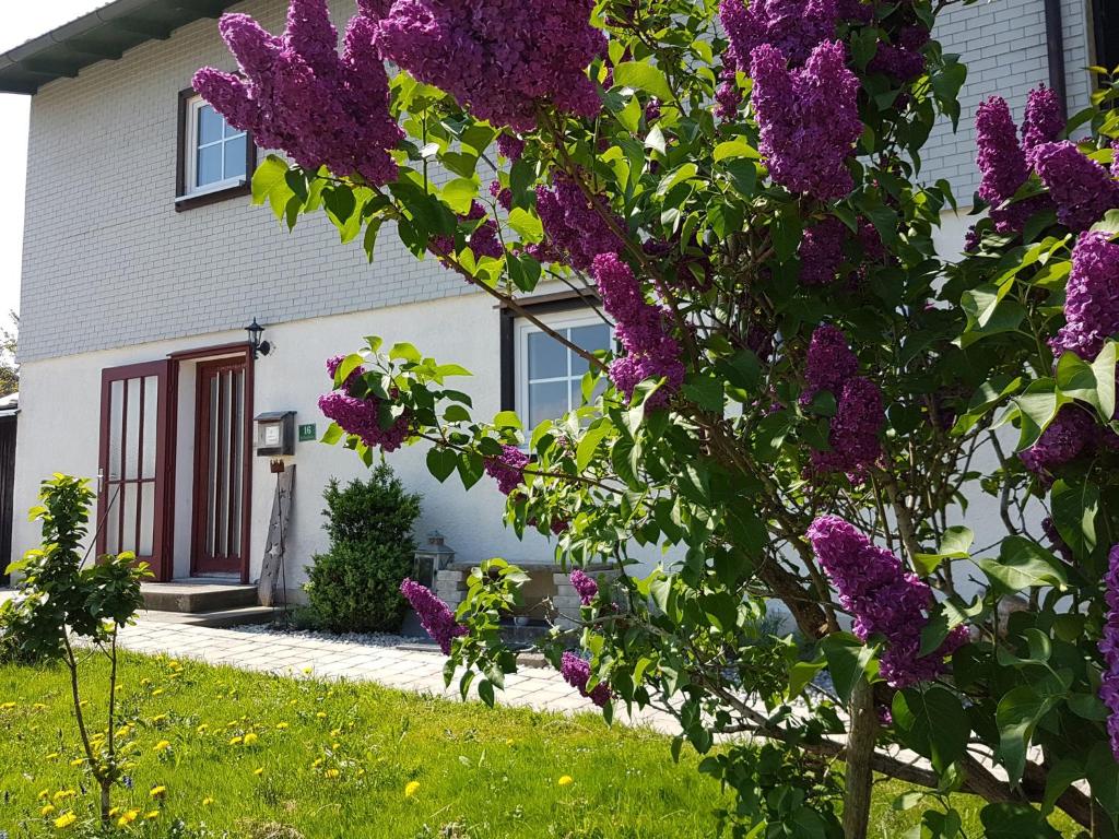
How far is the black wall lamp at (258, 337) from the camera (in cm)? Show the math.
Endpoints: (254, 318), (266, 356)
Actual size ~ 36.8 cm
Size in the image = sqrt((266 - 254)**2 + (356 - 318)**2) = 40 px
Focal length ~ 880 px
Depth = focal length * actual size / size in the image = 880 * 36.8 / 40 = 809.6 cm
